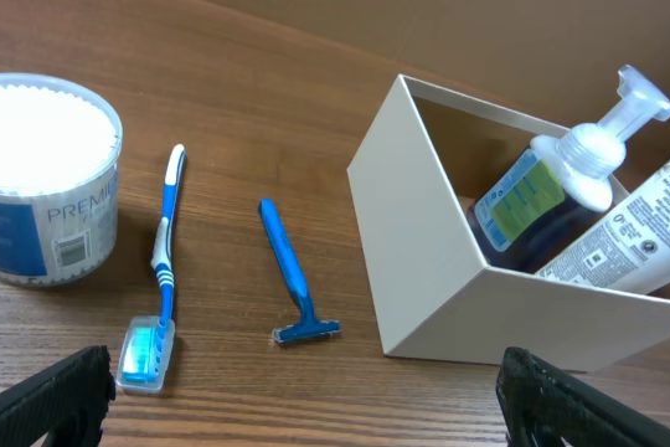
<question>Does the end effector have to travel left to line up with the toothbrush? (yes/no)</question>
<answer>Yes</answer>
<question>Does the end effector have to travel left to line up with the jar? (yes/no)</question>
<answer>Yes</answer>
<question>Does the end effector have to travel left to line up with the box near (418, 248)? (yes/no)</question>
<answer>No</answer>
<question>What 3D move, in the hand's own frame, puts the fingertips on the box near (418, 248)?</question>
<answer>6.9 cm right / 4.9 cm down / 14.4 cm forward</answer>
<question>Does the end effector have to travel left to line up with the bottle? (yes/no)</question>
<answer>No</answer>
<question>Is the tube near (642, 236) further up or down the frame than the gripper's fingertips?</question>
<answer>Up</answer>
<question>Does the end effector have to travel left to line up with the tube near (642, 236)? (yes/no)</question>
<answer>No</answer>
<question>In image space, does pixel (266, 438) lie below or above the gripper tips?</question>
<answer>Below</answer>
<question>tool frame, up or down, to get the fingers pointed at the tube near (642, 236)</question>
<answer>Down</answer>
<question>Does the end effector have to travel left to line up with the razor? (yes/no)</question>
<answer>Yes</answer>
